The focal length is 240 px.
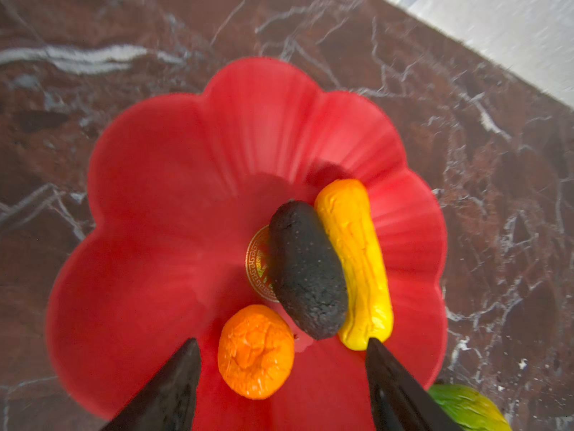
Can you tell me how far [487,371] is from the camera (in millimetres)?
272

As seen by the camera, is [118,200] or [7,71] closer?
[118,200]

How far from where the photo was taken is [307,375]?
179 millimetres

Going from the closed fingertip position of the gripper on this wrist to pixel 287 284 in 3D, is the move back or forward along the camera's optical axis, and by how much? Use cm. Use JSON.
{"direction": "forward", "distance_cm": 5.9}

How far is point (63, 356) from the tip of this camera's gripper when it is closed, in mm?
95

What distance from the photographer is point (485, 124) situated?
13.38 inches

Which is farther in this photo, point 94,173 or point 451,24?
point 451,24

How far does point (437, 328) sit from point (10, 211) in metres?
0.296

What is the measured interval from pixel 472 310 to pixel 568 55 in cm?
42.5

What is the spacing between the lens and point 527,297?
0.319 metres

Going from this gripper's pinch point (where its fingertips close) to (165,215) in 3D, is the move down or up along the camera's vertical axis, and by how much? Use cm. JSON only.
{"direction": "up", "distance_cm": 5.0}

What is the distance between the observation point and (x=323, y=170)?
213 mm

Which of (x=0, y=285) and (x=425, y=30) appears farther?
(x=425, y=30)

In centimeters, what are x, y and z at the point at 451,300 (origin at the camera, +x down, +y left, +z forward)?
(8.6, -17.9, 26.7)

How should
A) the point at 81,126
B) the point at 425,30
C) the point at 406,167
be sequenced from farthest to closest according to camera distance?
the point at 425,30, the point at 406,167, the point at 81,126

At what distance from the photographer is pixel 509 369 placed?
0.287 metres

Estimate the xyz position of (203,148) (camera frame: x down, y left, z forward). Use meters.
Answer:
(-0.042, 0.056, 0.161)

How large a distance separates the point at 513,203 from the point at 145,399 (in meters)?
0.450

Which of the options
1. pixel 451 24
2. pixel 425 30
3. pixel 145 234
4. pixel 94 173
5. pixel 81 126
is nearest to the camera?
pixel 94 173

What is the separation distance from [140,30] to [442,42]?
1.202ft

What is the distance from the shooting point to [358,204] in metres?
0.180

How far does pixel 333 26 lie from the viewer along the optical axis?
0.259 metres

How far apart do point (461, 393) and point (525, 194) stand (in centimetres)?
29.5

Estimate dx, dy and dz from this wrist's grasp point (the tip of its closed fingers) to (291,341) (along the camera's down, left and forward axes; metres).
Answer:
(0.022, -0.005, 0.057)

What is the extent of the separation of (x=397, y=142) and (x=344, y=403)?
186 millimetres

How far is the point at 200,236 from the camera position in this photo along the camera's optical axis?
6.85 inches

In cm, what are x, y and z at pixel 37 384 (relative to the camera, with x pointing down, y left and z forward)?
(9.0, 14.2, 13.5)
